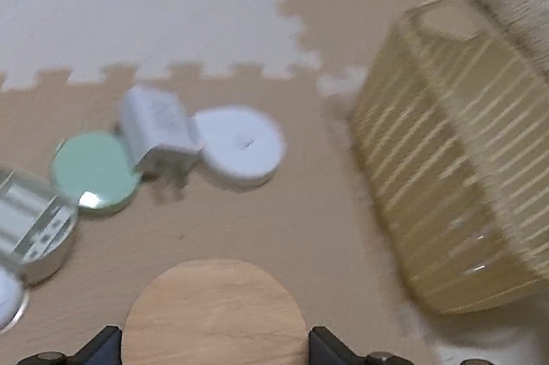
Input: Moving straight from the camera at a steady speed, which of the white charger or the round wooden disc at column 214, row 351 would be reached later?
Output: The white charger.
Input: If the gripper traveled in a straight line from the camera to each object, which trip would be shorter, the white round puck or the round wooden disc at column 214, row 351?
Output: The round wooden disc.
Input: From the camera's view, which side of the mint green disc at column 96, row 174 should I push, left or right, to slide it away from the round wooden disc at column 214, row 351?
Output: Right.
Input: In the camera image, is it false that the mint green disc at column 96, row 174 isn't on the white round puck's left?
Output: Yes.
